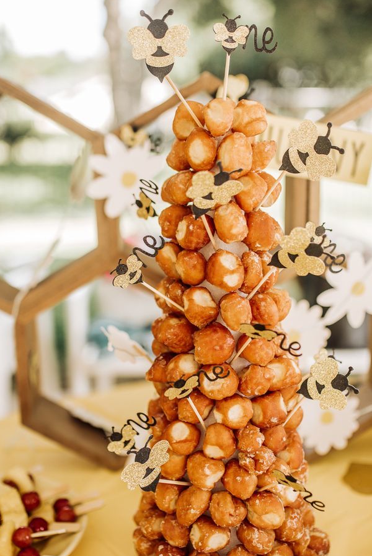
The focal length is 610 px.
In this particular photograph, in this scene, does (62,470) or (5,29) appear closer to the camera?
(62,470)

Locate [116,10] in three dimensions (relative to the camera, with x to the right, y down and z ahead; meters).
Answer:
(-0.37, -1.44, 3.37)

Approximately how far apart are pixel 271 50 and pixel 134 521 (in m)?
0.70

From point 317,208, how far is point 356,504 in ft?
1.69

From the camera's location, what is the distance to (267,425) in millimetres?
763

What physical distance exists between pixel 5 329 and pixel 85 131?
1623mm

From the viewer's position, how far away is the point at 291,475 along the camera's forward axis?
0.77 metres

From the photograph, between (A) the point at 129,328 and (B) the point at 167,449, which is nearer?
(B) the point at 167,449

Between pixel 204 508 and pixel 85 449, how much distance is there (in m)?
0.47

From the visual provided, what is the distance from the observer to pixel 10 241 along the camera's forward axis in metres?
6.34

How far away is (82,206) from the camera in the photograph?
7.65 m

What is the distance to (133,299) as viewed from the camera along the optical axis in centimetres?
273

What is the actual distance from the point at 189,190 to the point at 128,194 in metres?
0.42

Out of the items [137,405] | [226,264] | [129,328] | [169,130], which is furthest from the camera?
[169,130]

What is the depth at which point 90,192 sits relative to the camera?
1.07 metres

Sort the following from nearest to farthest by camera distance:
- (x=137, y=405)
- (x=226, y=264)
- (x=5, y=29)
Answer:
(x=226, y=264) < (x=137, y=405) < (x=5, y=29)

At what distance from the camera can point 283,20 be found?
5.03 meters

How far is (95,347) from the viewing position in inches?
111

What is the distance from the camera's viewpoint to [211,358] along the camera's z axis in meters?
0.73

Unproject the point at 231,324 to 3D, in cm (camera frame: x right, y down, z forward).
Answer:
(5, 6, 73)

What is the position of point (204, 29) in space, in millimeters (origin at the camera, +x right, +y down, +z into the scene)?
(152, -2056, 5150)

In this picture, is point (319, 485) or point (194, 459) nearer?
point (194, 459)

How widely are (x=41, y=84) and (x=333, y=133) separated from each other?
253 inches
